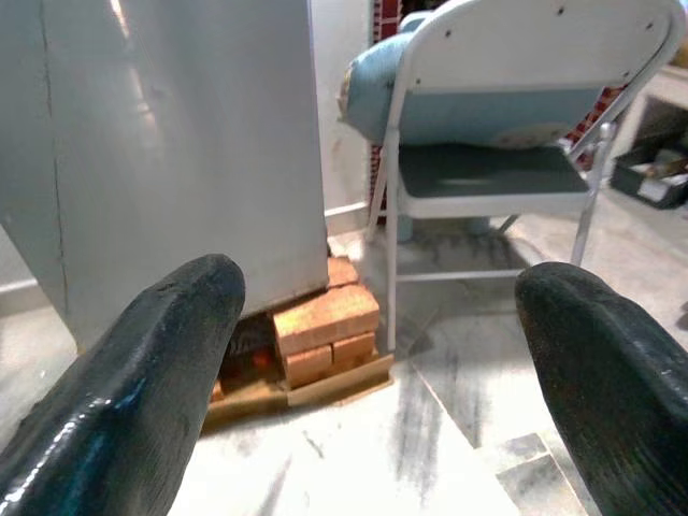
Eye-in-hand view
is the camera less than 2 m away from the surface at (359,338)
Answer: yes
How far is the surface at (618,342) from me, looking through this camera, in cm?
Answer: 6.7 cm
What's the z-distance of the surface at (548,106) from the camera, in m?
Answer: 0.796 m
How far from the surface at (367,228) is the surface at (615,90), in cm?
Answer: 76.6 cm
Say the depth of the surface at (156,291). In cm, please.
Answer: 7.7 cm
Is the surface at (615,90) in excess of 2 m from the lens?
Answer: no
